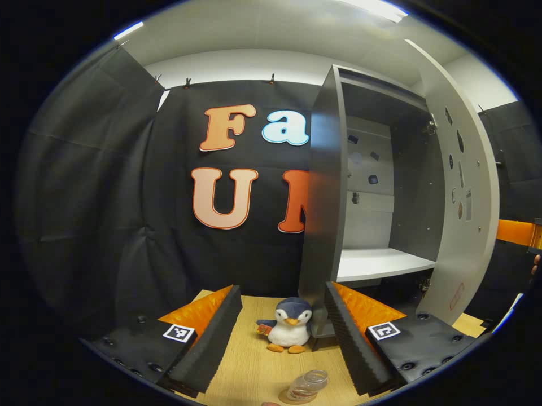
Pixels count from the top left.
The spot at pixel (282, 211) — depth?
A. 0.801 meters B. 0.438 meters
A. 0.801 meters
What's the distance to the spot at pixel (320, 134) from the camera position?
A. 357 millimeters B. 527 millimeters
B. 527 millimeters
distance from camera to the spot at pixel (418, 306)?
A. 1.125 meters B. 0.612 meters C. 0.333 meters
C. 0.333 meters
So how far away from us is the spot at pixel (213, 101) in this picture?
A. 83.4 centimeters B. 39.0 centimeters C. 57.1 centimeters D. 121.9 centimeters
A. 83.4 centimeters
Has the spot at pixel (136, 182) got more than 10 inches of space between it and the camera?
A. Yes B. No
A. Yes
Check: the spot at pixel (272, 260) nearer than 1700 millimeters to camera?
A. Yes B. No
A. Yes
